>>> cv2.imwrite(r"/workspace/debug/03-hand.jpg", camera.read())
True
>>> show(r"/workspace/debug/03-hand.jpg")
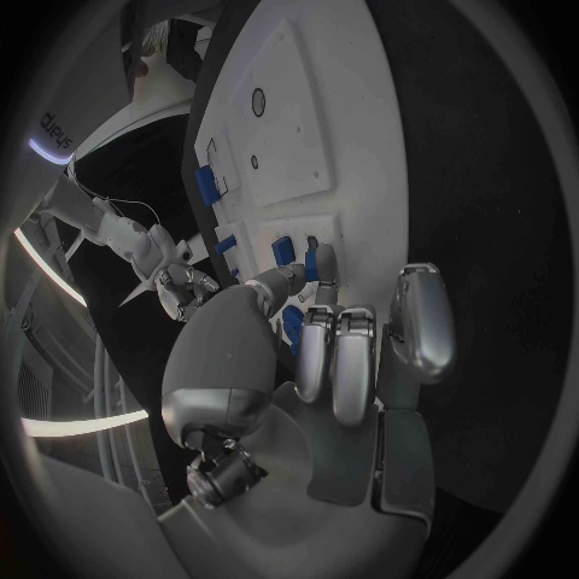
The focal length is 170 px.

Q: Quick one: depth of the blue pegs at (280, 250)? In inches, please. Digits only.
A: 6.0
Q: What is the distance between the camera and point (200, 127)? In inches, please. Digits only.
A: 8.9
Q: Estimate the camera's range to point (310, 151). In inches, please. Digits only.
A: 3.8
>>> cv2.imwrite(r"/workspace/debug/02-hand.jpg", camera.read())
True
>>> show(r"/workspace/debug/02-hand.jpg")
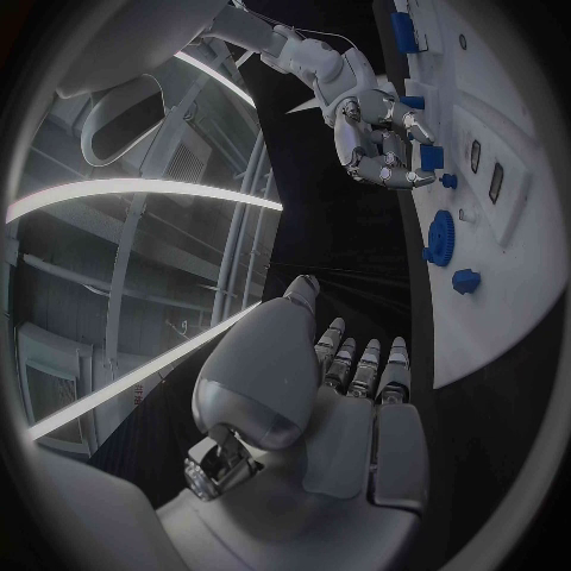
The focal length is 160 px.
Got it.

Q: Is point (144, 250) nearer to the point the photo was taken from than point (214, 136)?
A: Yep
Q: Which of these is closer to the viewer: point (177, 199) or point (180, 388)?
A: point (180, 388)
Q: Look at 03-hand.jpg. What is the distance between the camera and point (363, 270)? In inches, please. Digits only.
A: 4.6
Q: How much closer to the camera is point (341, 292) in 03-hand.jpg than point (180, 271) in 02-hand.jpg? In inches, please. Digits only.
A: 71.4
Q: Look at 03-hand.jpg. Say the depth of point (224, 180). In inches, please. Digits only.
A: 7.4
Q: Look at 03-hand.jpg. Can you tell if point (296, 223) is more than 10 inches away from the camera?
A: Nope
